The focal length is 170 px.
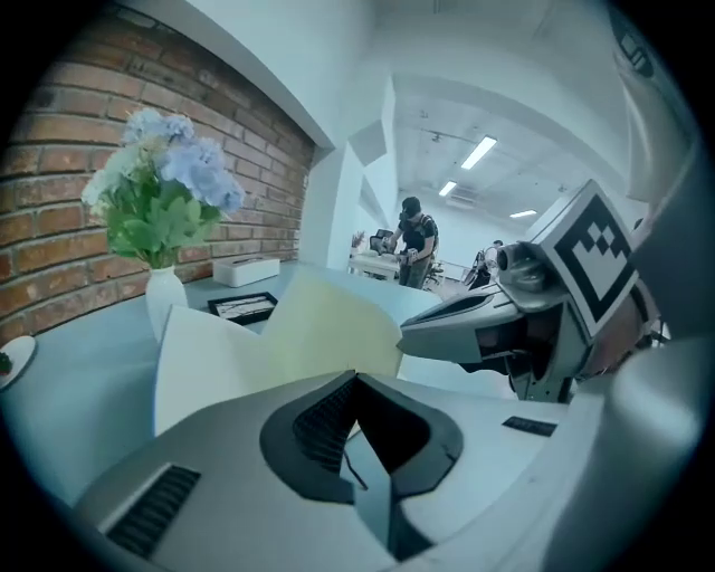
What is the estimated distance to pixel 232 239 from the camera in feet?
1.69

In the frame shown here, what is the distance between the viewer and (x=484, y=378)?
247 millimetres

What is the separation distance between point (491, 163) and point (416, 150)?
1.63m

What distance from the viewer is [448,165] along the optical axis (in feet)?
10.36

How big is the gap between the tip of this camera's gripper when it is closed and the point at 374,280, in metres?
0.70

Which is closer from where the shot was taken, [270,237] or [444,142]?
[270,237]

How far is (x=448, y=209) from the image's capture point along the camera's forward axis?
4565mm

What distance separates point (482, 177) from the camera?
317.8 cm

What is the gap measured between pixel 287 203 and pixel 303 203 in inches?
5.64

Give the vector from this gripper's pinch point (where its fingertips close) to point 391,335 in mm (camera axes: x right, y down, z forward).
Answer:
(21, -12, 30)

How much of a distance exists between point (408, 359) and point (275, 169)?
831mm

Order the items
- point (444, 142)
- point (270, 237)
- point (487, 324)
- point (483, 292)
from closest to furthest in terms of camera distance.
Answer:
point (487, 324)
point (483, 292)
point (270, 237)
point (444, 142)

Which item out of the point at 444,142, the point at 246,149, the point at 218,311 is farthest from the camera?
the point at 444,142

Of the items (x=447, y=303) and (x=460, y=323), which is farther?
(x=447, y=303)

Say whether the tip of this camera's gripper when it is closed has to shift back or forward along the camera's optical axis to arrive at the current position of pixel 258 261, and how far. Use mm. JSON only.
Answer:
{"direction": "forward", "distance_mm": 387}

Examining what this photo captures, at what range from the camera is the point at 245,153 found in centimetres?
43.1

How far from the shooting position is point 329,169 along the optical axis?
80.3cm

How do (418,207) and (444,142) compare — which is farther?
(444,142)

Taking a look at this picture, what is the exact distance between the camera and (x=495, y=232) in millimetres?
4350

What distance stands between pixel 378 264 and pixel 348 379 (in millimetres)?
1285

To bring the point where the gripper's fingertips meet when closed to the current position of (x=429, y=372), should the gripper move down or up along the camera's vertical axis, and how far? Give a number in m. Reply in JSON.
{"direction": "down", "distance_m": 0.091}

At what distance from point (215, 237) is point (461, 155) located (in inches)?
165.81

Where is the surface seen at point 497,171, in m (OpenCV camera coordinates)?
(3.107, -2.584, 2.683)

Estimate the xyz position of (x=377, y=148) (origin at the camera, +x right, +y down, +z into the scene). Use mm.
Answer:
(124, -914, 922)

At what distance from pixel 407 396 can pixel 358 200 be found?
1.27 meters

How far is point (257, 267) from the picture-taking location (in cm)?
49.3

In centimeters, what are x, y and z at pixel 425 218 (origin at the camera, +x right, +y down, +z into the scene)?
(67.2, -69.2, 156.5)
